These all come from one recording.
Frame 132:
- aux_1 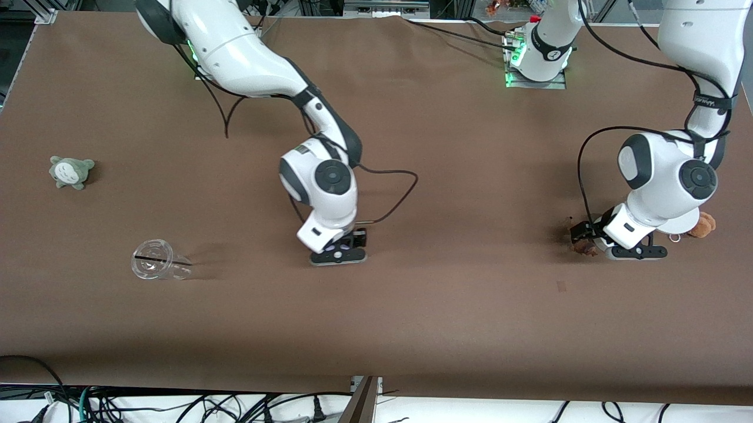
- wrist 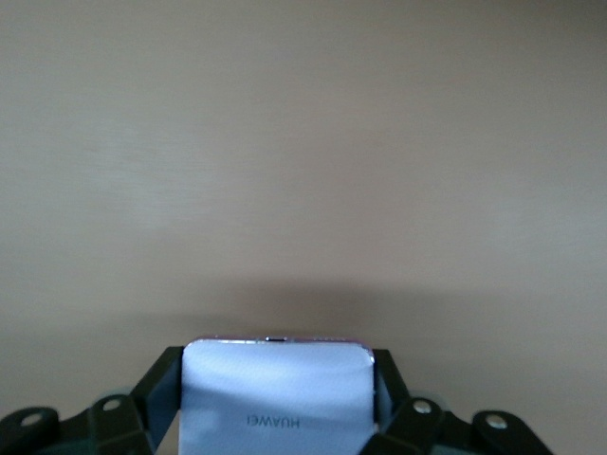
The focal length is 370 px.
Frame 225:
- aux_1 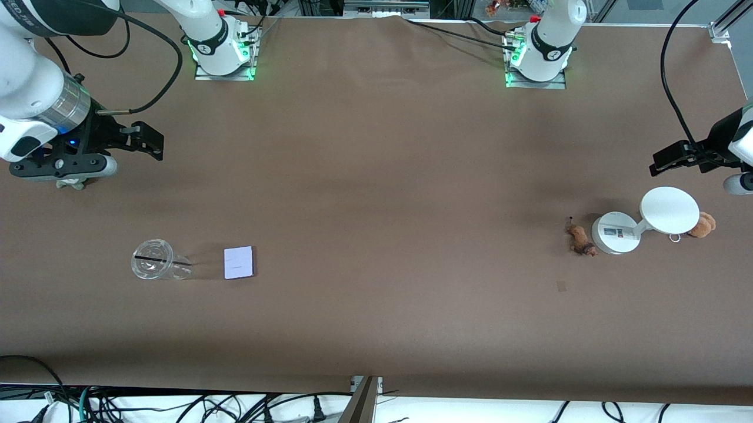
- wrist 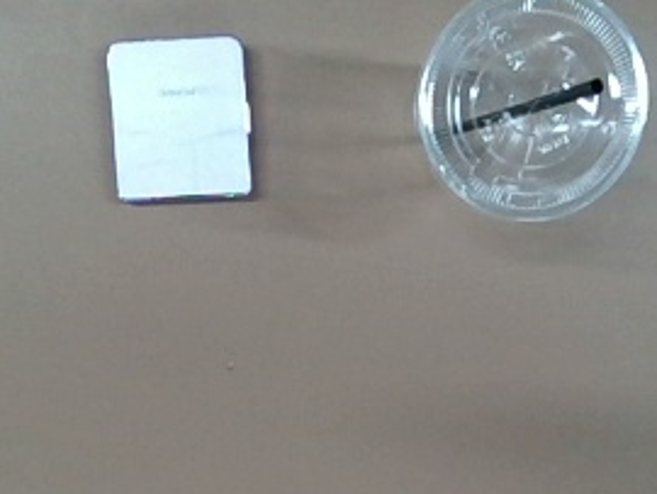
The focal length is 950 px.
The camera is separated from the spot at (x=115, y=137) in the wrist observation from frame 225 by 0.53 m.
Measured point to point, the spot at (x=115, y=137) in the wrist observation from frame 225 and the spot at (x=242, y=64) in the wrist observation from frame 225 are 0.08 m apart.
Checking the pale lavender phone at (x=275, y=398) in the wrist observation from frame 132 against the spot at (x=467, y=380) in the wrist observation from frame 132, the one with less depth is the pale lavender phone at (x=275, y=398) in the wrist observation from frame 132.
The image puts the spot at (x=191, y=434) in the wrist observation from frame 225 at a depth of 0.56 m.
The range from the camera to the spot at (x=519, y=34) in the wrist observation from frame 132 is 0.24 m.
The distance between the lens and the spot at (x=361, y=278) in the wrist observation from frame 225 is 0.56 m.
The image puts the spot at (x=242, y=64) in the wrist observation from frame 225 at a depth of 0.54 m.
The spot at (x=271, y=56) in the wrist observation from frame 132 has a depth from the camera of 0.22 m.
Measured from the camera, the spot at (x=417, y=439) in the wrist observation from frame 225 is 0.57 m away.
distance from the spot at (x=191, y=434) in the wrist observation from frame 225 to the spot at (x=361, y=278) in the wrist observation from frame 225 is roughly 0.14 m
